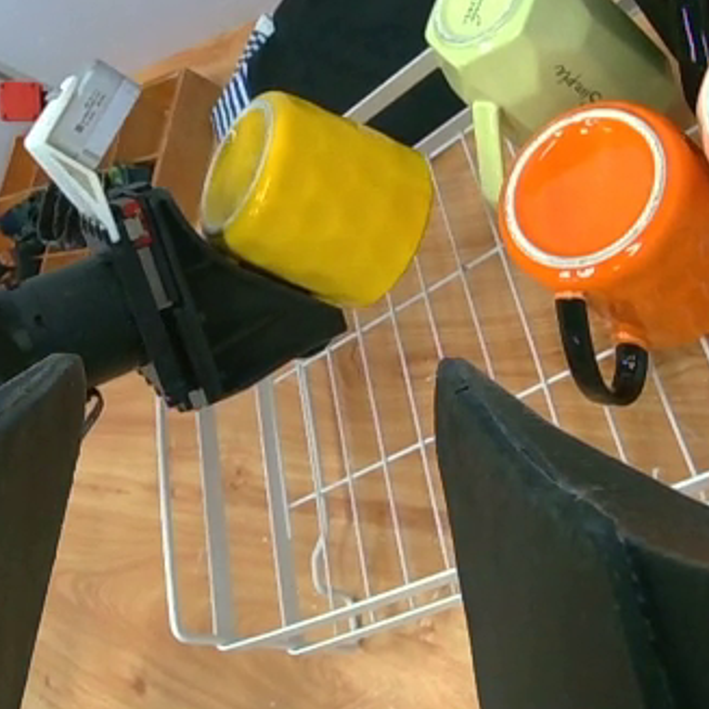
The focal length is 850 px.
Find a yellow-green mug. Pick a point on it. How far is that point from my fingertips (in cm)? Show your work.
Where the fingertips would meet: pixel (256, 378), depth ≈ 14.9 cm
Yellow-green mug: pixel (315, 198), depth ≈ 37.3 cm
Forward = object depth − fingertip depth = 37.3 − 14.9 = 22.4 cm
Right of the fingertips ≈ 1.6 cm
Down from the fingertips ≈ -5.0 cm
Straight-line distance = √(forward² + right² + down²) = √(22.4² + 1.6² + (-5.0)²) = 23.0 cm
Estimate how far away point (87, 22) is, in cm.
87.0
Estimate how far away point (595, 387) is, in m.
0.355
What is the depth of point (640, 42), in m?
0.392
